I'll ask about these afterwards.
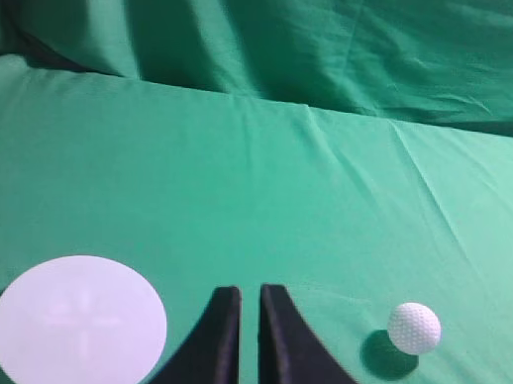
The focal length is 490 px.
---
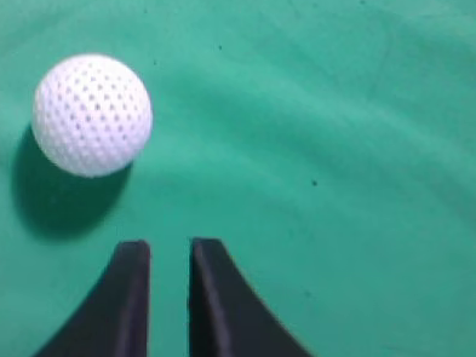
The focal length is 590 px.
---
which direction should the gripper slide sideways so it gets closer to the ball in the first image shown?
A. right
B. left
A
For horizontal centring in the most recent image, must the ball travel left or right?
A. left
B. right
B
